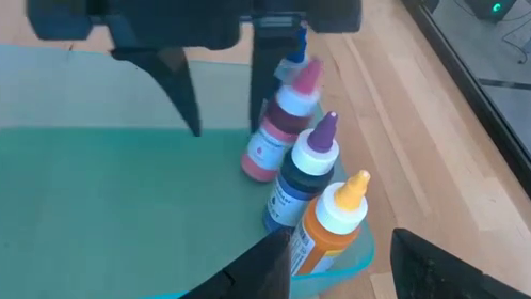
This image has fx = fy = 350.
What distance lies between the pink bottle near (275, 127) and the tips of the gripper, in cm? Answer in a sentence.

It's 16.1 cm.

